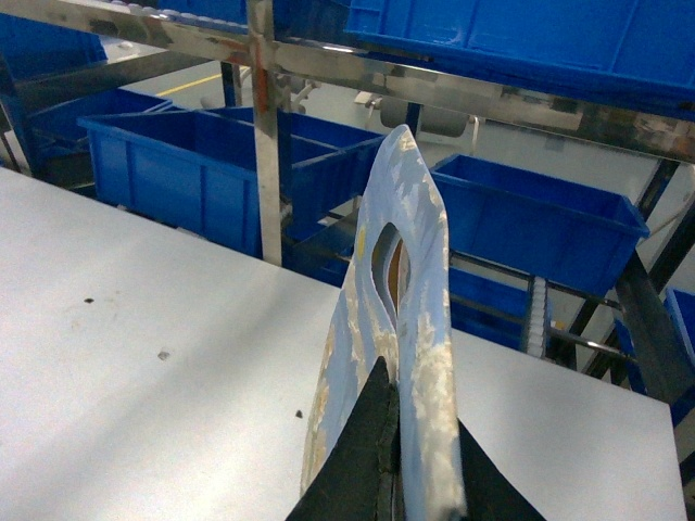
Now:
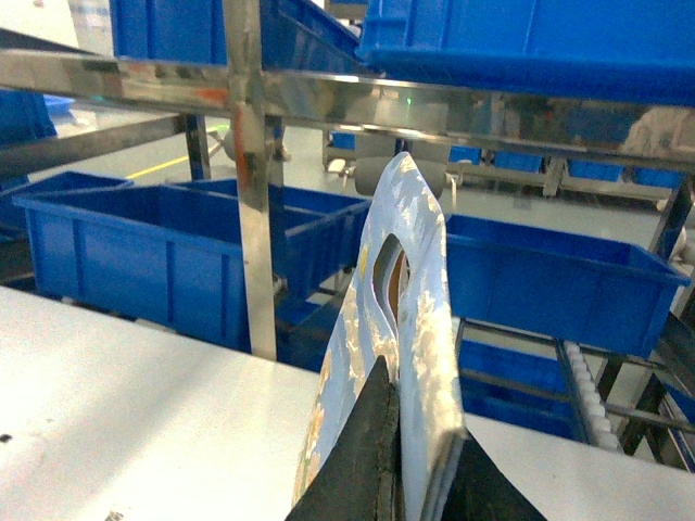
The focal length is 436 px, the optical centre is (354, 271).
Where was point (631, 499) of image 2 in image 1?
[524, 383]
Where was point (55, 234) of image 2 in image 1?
[112, 153]
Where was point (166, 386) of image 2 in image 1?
[198, 278]
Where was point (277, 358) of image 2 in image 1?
[282, 265]
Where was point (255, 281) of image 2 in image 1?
[267, 204]
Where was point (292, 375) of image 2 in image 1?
[294, 278]
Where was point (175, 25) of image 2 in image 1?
out of view
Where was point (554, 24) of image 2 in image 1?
[487, 24]
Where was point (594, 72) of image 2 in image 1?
[512, 65]
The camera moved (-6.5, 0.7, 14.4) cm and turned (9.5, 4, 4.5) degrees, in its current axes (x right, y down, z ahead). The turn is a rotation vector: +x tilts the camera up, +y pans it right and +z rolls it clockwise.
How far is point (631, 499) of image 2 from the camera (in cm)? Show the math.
In image 1: (524, 383)
Lens distortion: small
Without the rotation = (524, 383) rotated by (-9.5, -4, -4.5) degrees = (509, 447)
Parallax in x = 509 - 631 = -122 px
Pixels from centre = 509 - 354 = 155 px
Depth = (focal length × move right - pixels from centre × move ahead) / parallax = (436 × (-6.5) - 155 × 14.4) / (-122) = (-2834 - 2232) / (-122) = -5066 / (-122) = 41.5 cm
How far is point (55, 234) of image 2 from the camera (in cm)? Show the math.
In image 1: (112, 153)
Lens distortion: small
Without the rotation = (112, 153) rotated by (-9.5, -4, -4.5) degrees = (72, 245)
Parallax in x = 72 - 55 = 17 px
Pixels from centre = 72 - 354 = -282 px
Depth = (focal length × move right - pixels from centre × move ahead) / parallax = (436 × (-6.5) - (-282) × 14.4) / 17 = (-2834 - (-4060.8)) / 17 = 1226.8 / 17 = 72.2 cm
